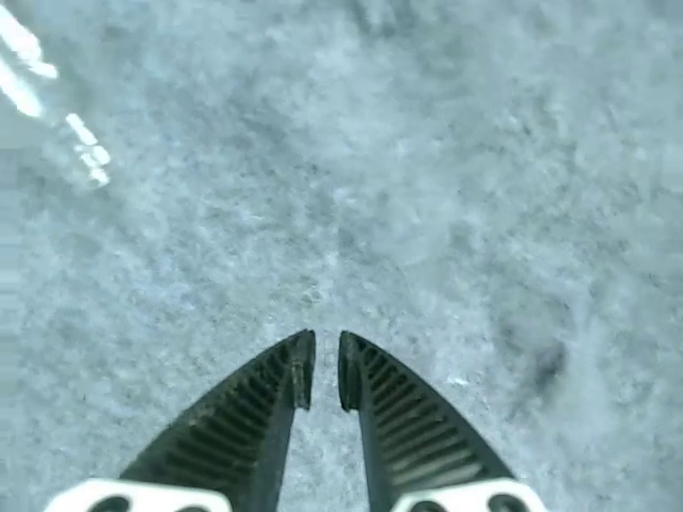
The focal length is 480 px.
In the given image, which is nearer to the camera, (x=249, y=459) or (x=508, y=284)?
(x=249, y=459)

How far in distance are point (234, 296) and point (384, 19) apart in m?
0.103

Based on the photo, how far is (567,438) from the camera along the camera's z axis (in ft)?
0.558

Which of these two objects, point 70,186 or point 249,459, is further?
point 70,186

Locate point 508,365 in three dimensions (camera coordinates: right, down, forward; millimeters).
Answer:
(54, 38, 167)

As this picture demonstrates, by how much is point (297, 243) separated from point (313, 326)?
28 mm

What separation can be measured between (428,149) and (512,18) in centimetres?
5.2

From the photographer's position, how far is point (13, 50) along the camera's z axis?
15.0cm

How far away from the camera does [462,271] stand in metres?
0.164

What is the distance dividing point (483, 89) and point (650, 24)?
2.48 inches

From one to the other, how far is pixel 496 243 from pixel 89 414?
14.7 cm

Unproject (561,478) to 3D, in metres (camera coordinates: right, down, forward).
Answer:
(0.073, 0.078, 0.171)

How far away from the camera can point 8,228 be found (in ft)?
0.500

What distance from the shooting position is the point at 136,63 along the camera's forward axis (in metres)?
0.153

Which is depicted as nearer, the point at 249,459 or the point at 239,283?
the point at 249,459

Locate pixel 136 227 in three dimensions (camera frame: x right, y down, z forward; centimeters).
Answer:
(-7.0, -0.9, 15.6)

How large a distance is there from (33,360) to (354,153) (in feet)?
0.405

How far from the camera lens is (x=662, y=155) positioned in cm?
16.7

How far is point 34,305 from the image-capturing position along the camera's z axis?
0.154 metres

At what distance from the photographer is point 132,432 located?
0.159 meters

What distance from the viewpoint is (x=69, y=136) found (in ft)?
0.501
